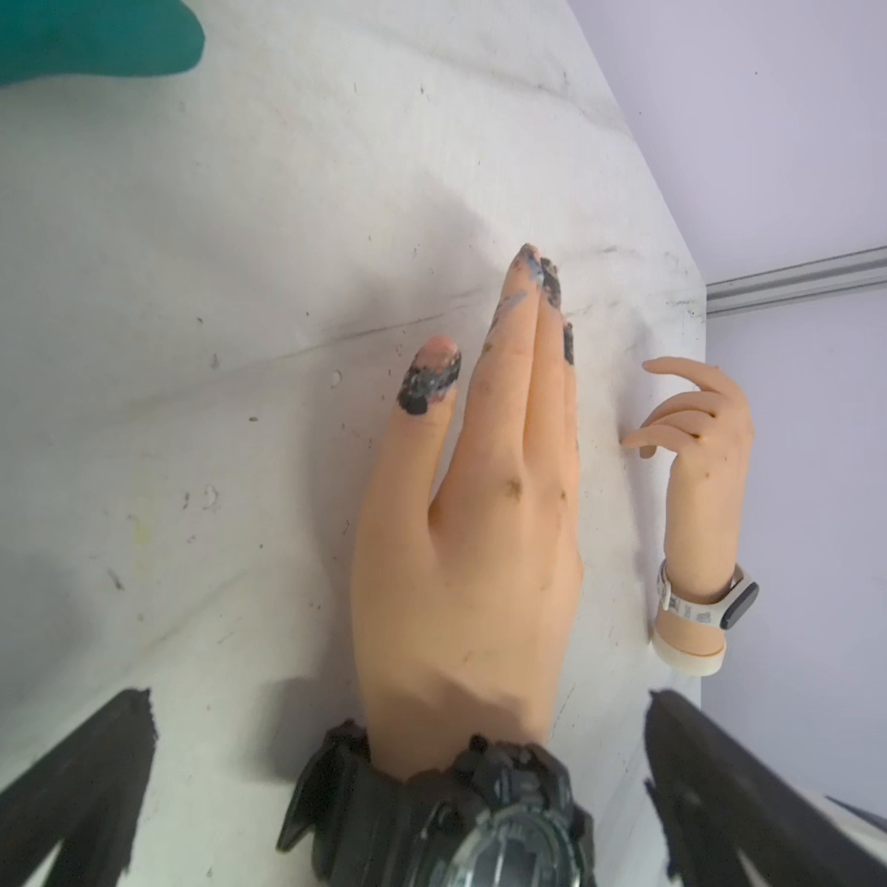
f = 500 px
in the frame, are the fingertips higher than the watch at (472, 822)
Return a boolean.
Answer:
True
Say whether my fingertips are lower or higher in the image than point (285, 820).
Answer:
Higher
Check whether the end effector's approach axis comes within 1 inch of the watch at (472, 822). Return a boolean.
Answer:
False
